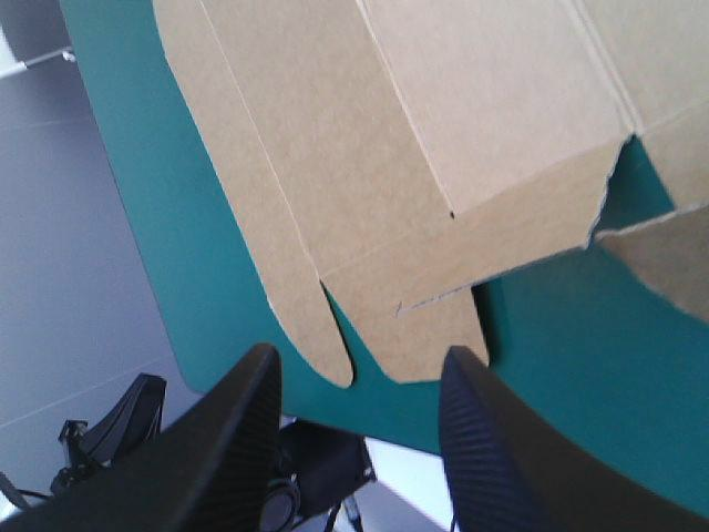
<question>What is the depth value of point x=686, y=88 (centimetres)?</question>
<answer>21.1</answer>
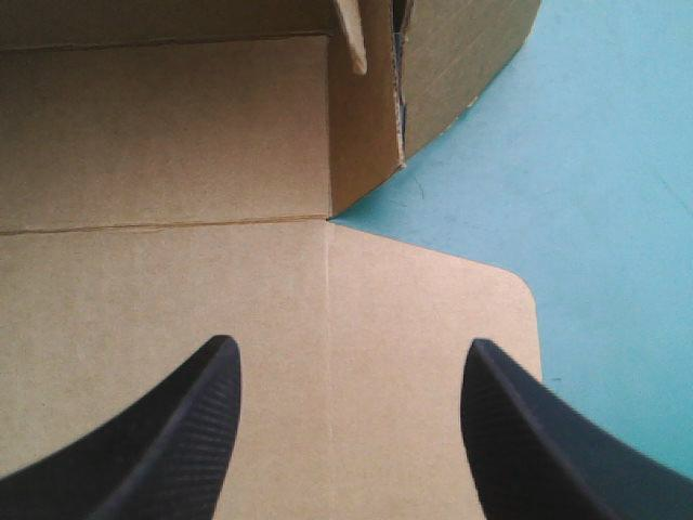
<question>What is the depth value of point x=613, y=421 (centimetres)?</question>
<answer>24.5</answer>
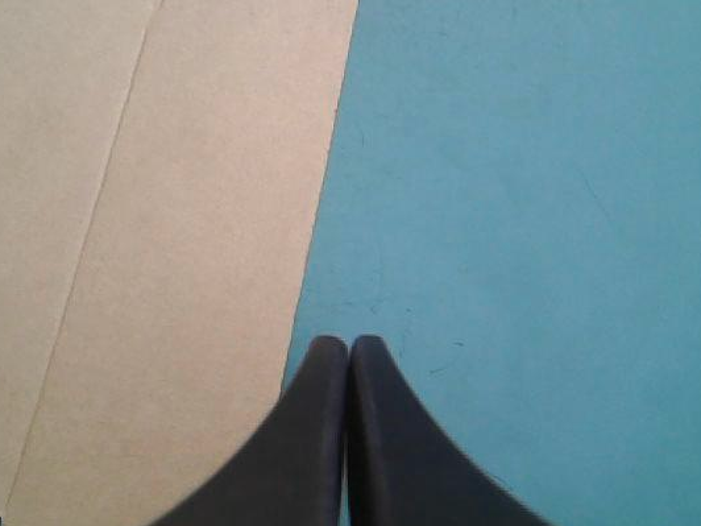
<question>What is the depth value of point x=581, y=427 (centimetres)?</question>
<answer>31.0</answer>
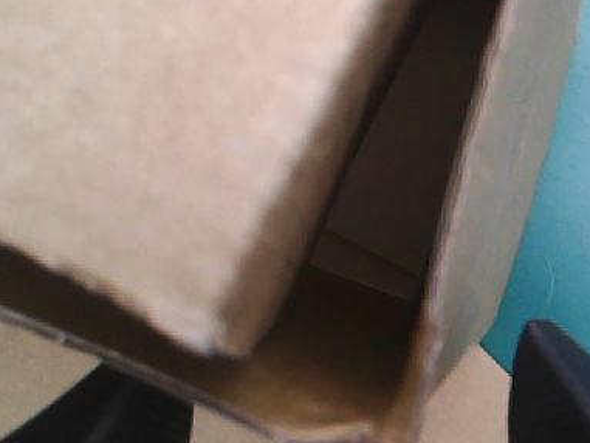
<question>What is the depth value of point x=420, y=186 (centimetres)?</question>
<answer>25.6</answer>
